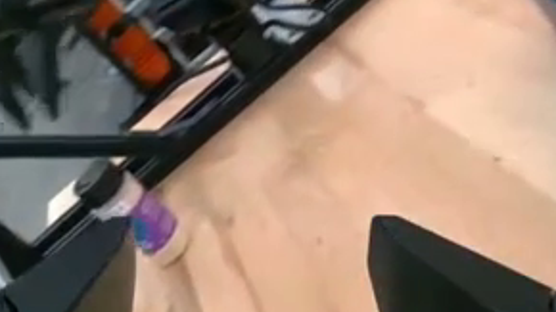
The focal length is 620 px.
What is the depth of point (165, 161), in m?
0.704
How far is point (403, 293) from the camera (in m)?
0.092
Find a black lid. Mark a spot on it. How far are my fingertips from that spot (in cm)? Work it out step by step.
Where the fingertips would meet: at (252, 241), depth ≈ 10.9 cm
Black lid: at (100, 184), depth ≈ 53.9 cm
Forward = object depth - fingertip depth = 53.9 - 10.9 = 43.0 cm
Right of the fingertips ≈ -9.0 cm
Down from the fingertips ≈ 2.4 cm
Total distance = √(forward² + right² + down²) = √(43.0² + (-9.0)² + 2.4²) = 44.0 cm
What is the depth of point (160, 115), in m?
0.829
